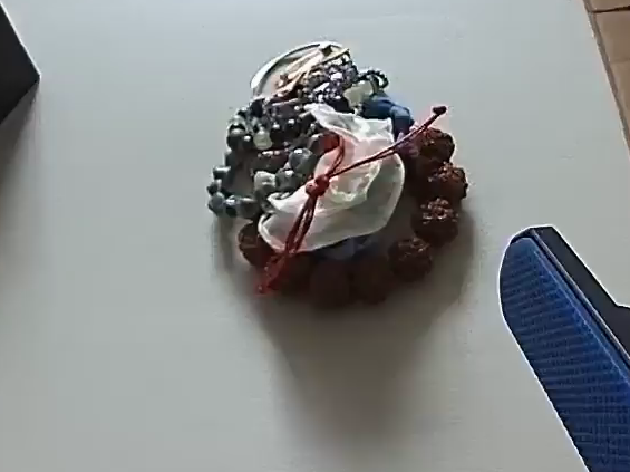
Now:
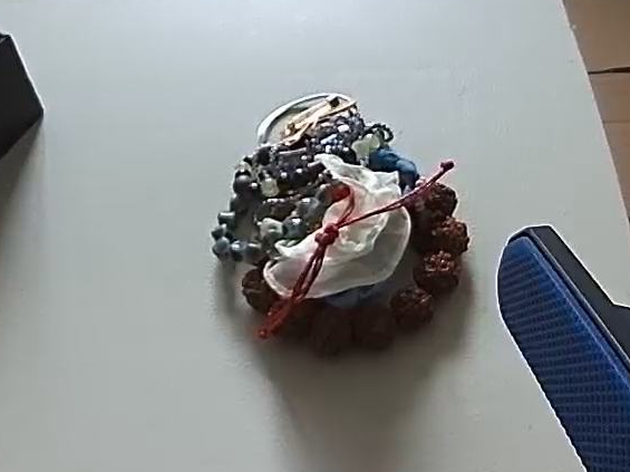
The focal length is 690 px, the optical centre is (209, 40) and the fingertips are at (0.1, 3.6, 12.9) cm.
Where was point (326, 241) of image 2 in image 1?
[316, 192]
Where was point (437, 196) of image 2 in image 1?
[433, 142]
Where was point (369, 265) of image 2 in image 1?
[363, 214]
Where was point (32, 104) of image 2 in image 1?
[27, 69]
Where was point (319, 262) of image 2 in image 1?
[310, 214]
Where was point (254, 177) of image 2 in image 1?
[248, 131]
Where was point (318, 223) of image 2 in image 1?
[310, 174]
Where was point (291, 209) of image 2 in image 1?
[284, 161]
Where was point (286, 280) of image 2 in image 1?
[279, 233]
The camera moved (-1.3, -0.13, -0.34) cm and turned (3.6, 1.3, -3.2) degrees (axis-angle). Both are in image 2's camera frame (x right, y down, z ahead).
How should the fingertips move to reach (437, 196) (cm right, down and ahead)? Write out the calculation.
Same point in image 1: (433, 142)
Lens distortion: too large to triangulate
Estimated depth ≈ 27.3 cm
Right of the camera ≈ 9.6 cm
Down from the camera ≈ 6.6 cm
From the fingertips = (right, down, depth) - fingertips = (9.6, 6.6, 27.3) - (0.1, 3.6, 12.9) = (9.5, 3.0, 14.4) cm
If I closed now, would that point be between the fingertips? no
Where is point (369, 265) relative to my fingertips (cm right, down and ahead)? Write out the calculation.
Same point in image 1: (363, 214)
Lens distortion: too large to triangulate
Estimated depth ≈ 23.8 cm
Right of the camera ≈ 5.8 cm
Down from the camera ≈ 8.2 cm
From the fingertips = (right, down, depth) - fingertips = (5.8, 8.2, 23.8) - (0.1, 3.6, 12.9) = (5.7, 4.6, 10.9) cm
If I closed now, would that point be between the fingertips? no
